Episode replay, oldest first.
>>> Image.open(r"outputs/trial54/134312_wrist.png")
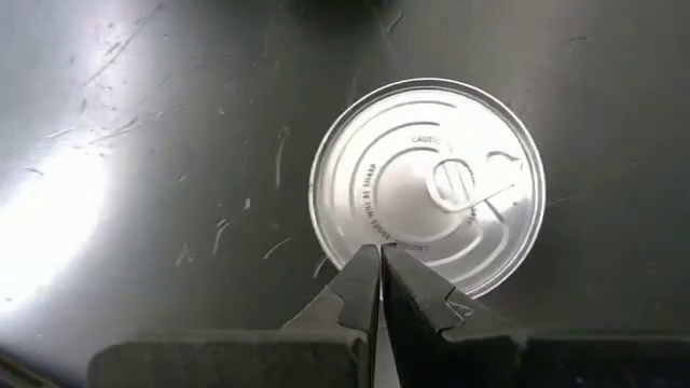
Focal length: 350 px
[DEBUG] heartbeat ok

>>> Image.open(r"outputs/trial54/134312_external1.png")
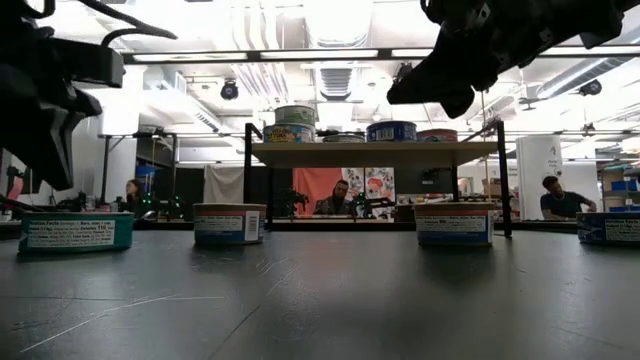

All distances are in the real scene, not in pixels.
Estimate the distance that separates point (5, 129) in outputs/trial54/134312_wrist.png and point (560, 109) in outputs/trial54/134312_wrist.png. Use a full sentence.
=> distance from point (5, 129) in outputs/trial54/134312_wrist.png to point (560, 109) in outputs/trial54/134312_wrist.png is roughly 12.3 in
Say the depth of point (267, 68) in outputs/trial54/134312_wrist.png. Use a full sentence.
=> Point (267, 68) in outputs/trial54/134312_wrist.png lies at roughly 7.0 in from the camera.
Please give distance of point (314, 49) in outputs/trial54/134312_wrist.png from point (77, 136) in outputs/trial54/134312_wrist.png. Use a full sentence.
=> The distance separating point (314, 49) in outputs/trial54/134312_wrist.png and point (77, 136) in outputs/trial54/134312_wrist.png is roughly 6.0 in.
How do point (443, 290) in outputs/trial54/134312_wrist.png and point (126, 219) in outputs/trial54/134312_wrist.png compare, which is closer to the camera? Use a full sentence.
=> Checking point (443, 290) in outputs/trial54/134312_wrist.png against point (126, 219) in outputs/trial54/134312_wrist.png, the one with less depth is point (443, 290) in outputs/trial54/134312_wrist.png.
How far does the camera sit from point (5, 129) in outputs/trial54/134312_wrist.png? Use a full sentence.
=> The distance from the camera to point (5, 129) in outputs/trial54/134312_wrist.png is 8.6 in.
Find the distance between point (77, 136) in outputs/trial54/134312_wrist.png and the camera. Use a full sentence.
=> Point (77, 136) in outputs/trial54/134312_wrist.png has a depth from the camera of 8.1 in.
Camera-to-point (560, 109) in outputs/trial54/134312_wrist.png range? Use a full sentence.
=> From where the picture was taken, point (560, 109) in outputs/trial54/134312_wrist.png is about 5.8 in away.
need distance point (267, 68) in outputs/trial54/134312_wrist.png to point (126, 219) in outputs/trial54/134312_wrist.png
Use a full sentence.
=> The direct distance between point (267, 68) in outputs/trial54/134312_wrist.png and point (126, 219) in outputs/trial54/134312_wrist.png works out to 4.7 in.
